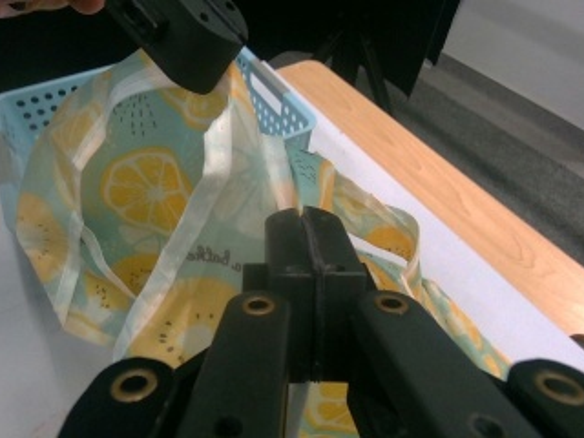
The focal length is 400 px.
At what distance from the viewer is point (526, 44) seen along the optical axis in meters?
1.53

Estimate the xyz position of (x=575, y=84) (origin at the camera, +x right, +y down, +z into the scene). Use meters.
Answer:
(0.994, -0.472, 1.459)

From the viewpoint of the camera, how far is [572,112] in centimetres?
150.8

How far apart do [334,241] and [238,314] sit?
1.36 inches

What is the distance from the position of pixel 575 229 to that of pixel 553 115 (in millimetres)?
499

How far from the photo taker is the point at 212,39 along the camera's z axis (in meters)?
0.10

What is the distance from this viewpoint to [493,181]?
141.7cm

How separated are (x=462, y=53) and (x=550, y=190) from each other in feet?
2.35

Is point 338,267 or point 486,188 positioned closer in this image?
point 338,267

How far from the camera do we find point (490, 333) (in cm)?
35.8

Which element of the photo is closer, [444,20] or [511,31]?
[511,31]

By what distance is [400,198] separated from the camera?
45.0cm

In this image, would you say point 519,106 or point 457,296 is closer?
point 457,296

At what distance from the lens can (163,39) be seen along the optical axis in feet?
0.36

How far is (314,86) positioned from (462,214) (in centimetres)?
29.7

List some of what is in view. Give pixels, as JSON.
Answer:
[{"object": "bag", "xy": [143, 192]}, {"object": "basket", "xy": [280, 101]}]

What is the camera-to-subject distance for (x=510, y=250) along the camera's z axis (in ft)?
1.46

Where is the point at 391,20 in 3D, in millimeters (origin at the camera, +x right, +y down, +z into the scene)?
(324, -651, 1322)
